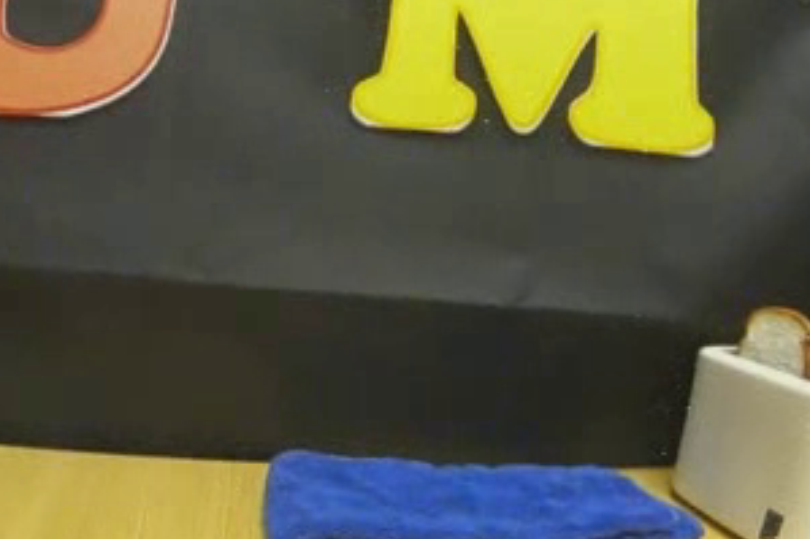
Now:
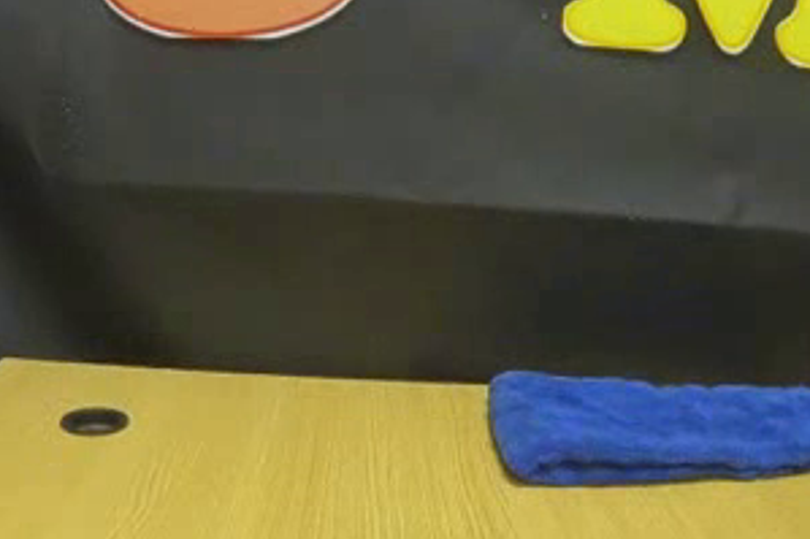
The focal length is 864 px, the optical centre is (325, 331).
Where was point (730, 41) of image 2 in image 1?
[520, 120]
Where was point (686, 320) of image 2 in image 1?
[469, 397]
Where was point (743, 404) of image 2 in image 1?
[523, 481]
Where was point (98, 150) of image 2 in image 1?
out of view
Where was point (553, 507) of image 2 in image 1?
out of view
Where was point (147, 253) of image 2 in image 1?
out of view
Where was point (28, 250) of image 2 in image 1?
out of view
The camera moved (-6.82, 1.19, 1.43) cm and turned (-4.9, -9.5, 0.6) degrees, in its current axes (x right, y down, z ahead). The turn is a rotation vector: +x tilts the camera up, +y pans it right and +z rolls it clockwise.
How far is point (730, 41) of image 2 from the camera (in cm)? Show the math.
Same point in image 1: (520, 120)
Lens distortion: too large to triangulate
Estimated depth ≈ 68.1 cm
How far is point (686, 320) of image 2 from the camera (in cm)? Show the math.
Same point in image 1: (469, 397)
Lens distortion: too large to triangulate
Estimated depth ≈ 74.5 cm
